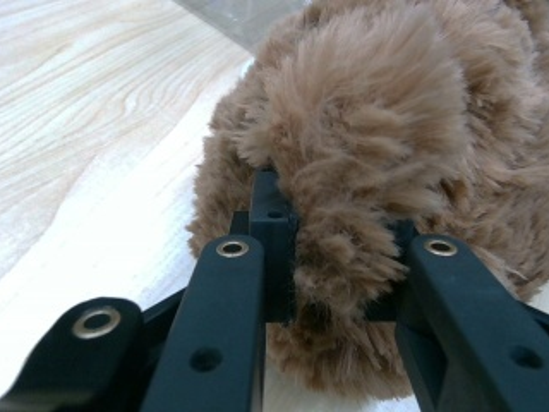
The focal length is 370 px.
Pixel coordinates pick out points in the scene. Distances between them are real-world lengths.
range pixel (187, 179) to pixel (14, 198) - 8.1 cm.
pixel (187, 179) distance from viewpoint - 20.0 cm.
pixel (14, 198)/pixel (167, 64) farther from lens - Pixel (167, 64).
pixel (232, 392) camera distance - 4.7 cm.
measured distance pixel (301, 150) to pixel (232, 392) - 5.7 cm.
depth reading for pixel (301, 150) - 9.0 cm.
distance camera to pixel (115, 340) - 5.8 cm.
pixel (530, 167) z-depth - 10.0 cm.
